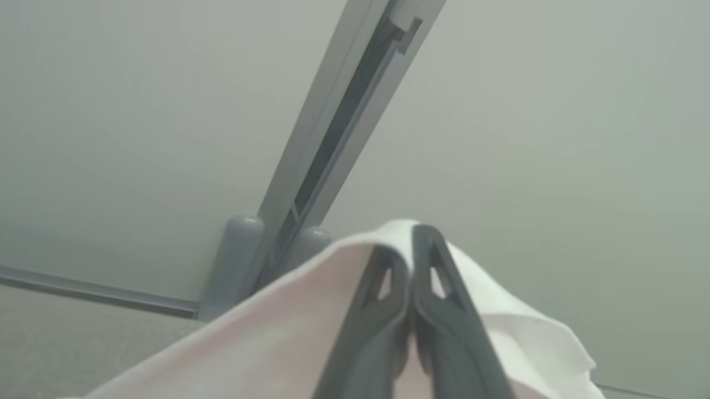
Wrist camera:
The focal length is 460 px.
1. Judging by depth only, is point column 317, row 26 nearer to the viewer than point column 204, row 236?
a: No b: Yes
b: Yes
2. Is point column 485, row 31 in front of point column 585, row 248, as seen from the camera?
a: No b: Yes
b: Yes
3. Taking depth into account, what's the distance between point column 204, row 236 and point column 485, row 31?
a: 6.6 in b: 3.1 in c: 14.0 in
c: 14.0 in
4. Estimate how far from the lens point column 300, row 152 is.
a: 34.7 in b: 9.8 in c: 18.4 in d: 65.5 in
c: 18.4 in
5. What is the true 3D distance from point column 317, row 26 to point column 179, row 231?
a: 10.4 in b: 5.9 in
a: 10.4 in
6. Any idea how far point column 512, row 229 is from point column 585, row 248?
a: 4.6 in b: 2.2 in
a: 4.6 in
